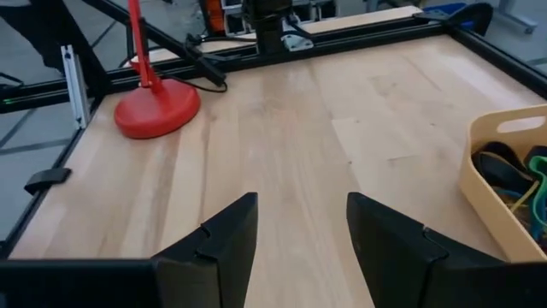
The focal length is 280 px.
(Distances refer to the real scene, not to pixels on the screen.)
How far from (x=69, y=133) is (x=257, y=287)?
0.49m

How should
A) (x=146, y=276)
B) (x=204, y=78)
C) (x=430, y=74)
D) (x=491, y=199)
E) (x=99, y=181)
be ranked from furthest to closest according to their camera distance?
(x=204, y=78) > (x=430, y=74) > (x=99, y=181) > (x=491, y=199) > (x=146, y=276)

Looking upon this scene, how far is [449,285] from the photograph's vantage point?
0.05 m

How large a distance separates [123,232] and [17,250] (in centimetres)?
12.7

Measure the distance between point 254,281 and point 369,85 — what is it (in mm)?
363

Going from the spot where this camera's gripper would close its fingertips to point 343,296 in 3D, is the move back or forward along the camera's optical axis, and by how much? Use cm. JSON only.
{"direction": "forward", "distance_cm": 13.3}

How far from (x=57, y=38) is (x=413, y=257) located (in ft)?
2.13

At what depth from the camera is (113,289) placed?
0.118 feet

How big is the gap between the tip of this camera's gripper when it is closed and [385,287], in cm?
4.2

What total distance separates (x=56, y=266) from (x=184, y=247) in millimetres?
30

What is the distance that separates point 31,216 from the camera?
1.163 feet

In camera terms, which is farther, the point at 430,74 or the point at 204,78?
the point at 204,78

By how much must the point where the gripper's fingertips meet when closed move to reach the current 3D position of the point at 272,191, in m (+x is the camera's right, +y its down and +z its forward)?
(-0.014, 0.024, 0.227)

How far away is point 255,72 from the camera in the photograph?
0.56 metres

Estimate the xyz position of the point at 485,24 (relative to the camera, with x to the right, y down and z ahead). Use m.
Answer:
(0.421, -0.265, 0.552)

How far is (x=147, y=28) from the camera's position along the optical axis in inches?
19.09

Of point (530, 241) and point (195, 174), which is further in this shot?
point (195, 174)

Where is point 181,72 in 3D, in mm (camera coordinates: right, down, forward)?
(-190, -170, 562)

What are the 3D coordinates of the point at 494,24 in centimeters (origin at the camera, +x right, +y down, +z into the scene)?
(188.9, -113.6, 237.0)

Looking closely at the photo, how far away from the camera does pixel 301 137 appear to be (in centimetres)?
40.0

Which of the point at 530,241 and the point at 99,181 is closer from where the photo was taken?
the point at 530,241

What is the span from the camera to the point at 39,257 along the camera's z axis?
0.31 metres

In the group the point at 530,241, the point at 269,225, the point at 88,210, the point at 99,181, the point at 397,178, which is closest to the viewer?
the point at 530,241

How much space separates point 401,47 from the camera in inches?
21.65

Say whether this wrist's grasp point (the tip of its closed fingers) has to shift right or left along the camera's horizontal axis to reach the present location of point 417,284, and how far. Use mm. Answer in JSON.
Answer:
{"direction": "right", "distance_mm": 22}

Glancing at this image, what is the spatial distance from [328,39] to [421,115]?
28.4 centimetres

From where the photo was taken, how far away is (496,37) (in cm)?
220.8
